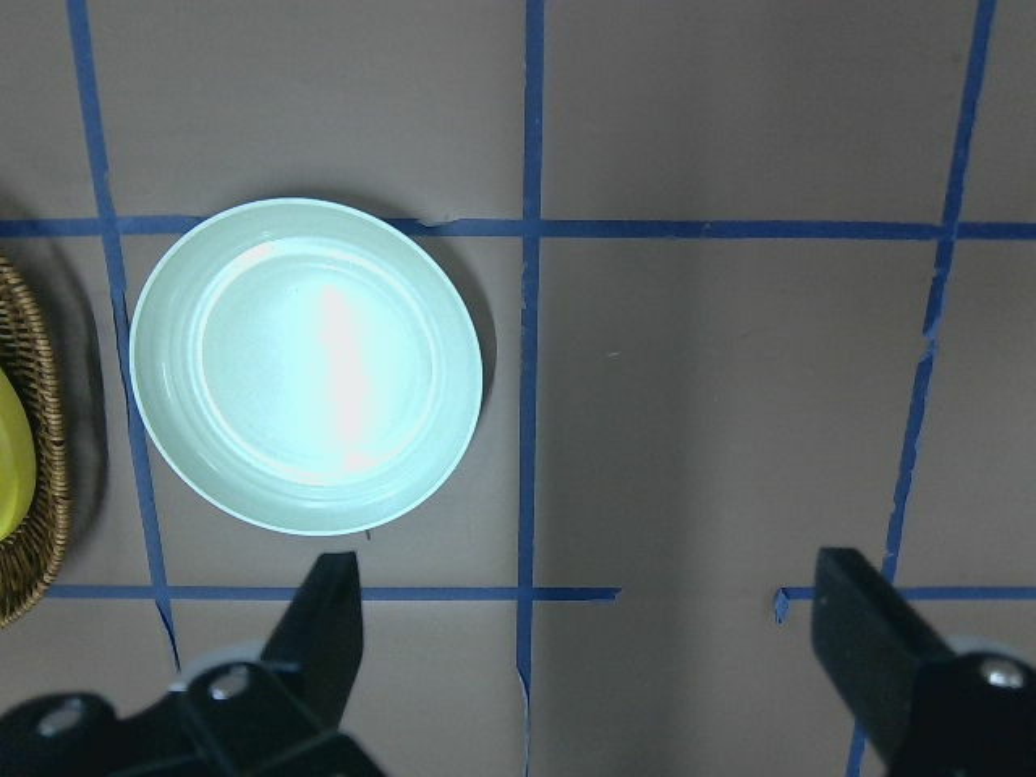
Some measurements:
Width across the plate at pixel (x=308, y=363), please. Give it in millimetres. 198 mm
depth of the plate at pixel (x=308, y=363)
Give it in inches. 17.6 in
